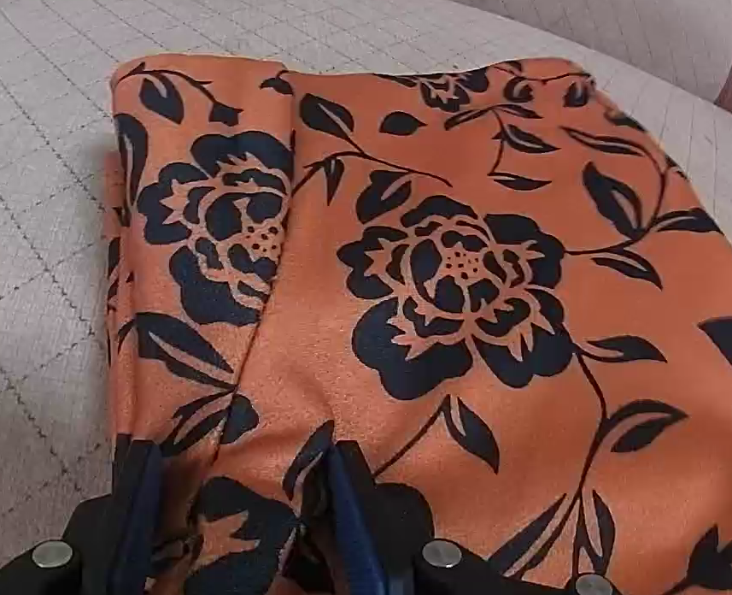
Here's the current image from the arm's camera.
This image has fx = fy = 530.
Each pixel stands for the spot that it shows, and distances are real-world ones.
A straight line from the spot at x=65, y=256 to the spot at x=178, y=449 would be 0.102 m long.
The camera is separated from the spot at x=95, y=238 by 0.172 m.
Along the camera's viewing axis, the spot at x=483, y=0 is 0.493 m out.
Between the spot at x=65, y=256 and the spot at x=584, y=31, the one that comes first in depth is the spot at x=65, y=256.
